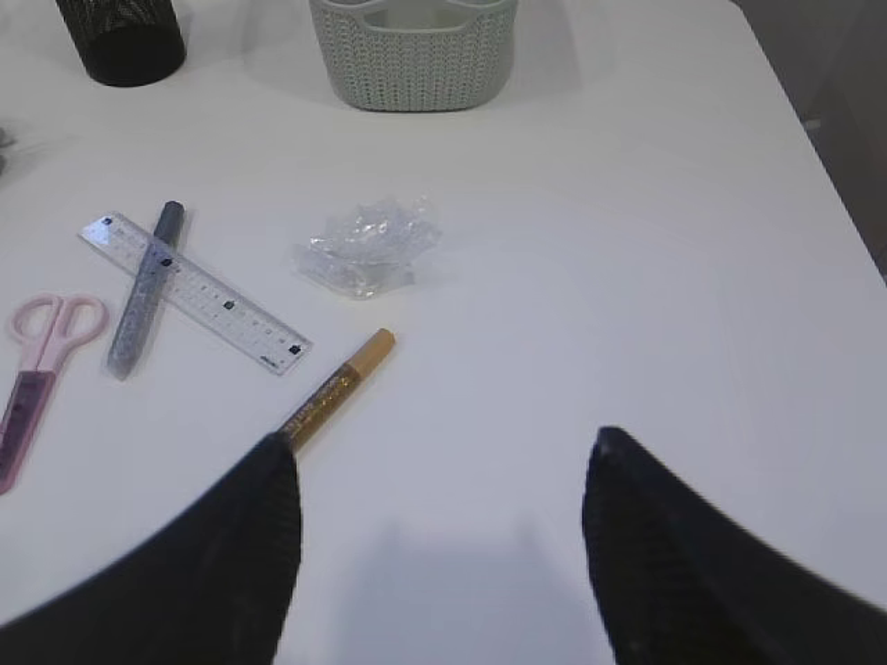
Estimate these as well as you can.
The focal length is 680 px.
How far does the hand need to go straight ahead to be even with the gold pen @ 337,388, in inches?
Roughly 8.6 inches.
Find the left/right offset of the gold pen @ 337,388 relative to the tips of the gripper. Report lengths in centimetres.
5.2 centimetres left to line up with the gold pen @ 337,388.
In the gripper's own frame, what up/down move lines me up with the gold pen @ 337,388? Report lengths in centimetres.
The TCP, moving up or down in the gripper's own frame to center on the gold pen @ 337,388, needs to go 12.0 centimetres down.
